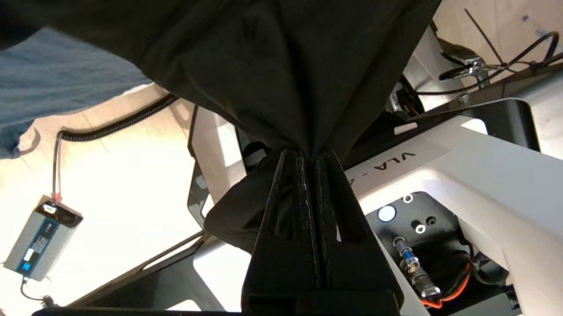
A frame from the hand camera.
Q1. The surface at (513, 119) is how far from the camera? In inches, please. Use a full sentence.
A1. In this image, the depth of the surface at (513, 119) is roughly 10.5 in.

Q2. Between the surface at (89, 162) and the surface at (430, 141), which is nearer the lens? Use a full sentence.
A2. From the camera's viewpoint, the closer of the surface at (430, 141) and the surface at (89, 162) is the surface at (430, 141).

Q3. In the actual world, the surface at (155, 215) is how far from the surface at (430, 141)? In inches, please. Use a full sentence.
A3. The distance from the surface at (155, 215) to the surface at (430, 141) is 33.6 in.

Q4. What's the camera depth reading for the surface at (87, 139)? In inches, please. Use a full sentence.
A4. The range from the camera to the surface at (87, 139) is 31.6 in.

